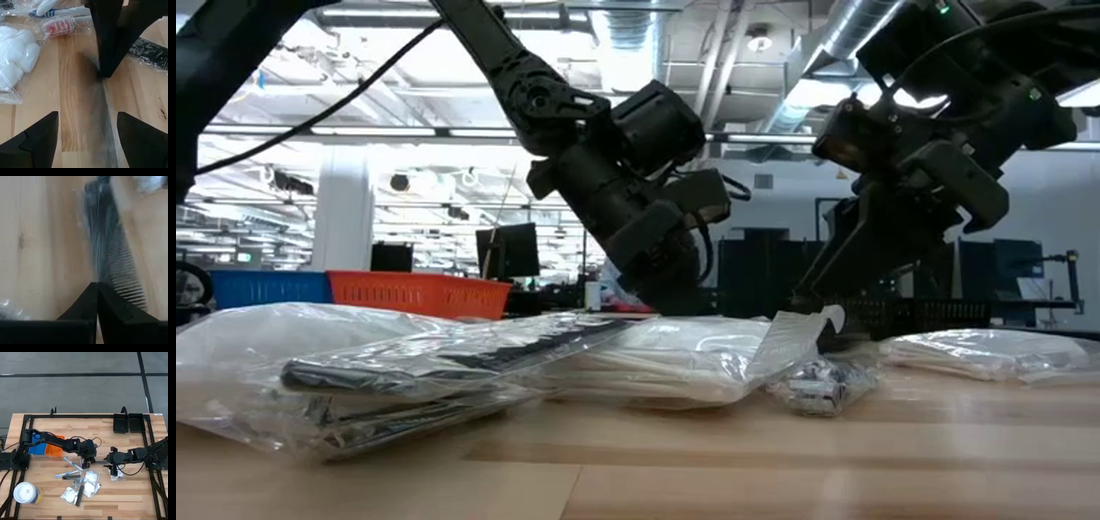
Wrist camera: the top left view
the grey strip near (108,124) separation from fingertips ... 0.053m.
